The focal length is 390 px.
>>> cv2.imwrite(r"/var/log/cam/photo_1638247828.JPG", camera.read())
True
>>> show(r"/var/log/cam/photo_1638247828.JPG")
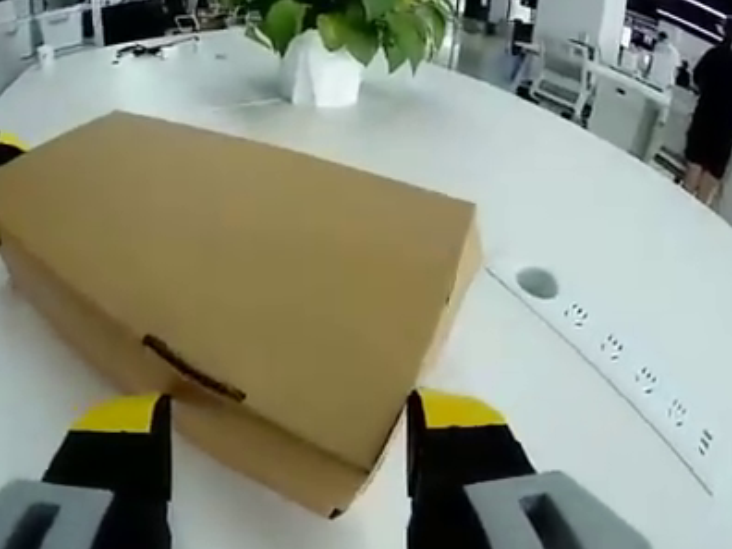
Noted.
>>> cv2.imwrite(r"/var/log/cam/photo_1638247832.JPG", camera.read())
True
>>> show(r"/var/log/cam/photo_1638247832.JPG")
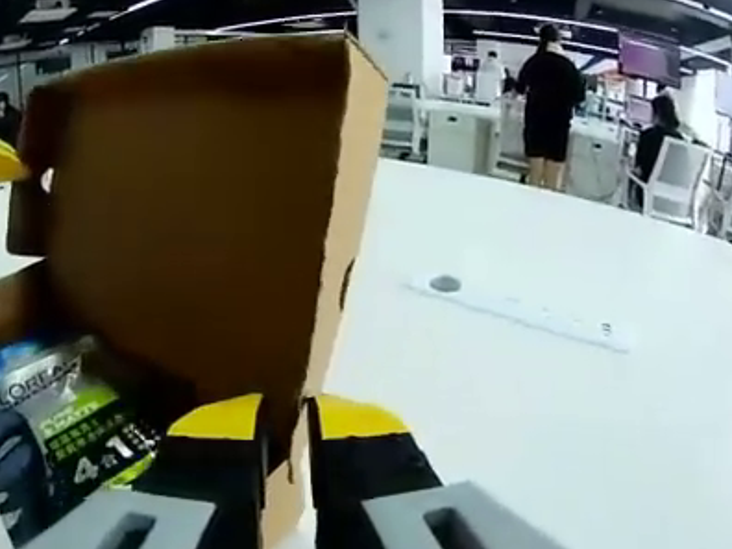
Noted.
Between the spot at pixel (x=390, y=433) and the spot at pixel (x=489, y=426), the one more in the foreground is the spot at pixel (x=390, y=433).
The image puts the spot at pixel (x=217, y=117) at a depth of 0.169 meters.
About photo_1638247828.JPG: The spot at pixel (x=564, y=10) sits 3.677 meters from the camera.
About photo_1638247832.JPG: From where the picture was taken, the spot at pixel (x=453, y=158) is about 2.947 meters away.
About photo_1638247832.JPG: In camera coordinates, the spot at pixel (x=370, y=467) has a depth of 0.076 meters.
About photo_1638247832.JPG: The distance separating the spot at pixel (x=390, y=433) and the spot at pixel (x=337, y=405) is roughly 0.020 meters.
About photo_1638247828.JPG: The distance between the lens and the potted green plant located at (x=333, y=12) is 0.428 meters.
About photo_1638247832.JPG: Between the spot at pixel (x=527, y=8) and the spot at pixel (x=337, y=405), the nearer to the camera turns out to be the spot at pixel (x=337, y=405).
